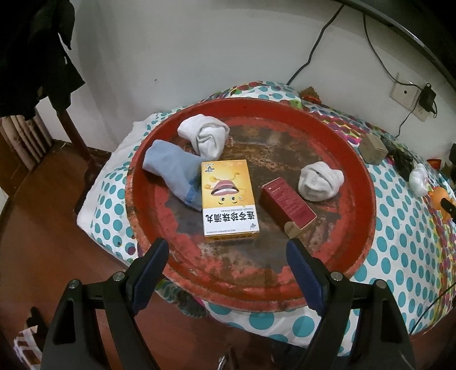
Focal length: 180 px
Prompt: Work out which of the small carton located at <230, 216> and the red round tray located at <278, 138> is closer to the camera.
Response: small carton

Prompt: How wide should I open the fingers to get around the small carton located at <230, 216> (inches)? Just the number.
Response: 2.0

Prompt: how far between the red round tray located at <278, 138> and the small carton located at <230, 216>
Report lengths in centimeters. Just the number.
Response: 18.8

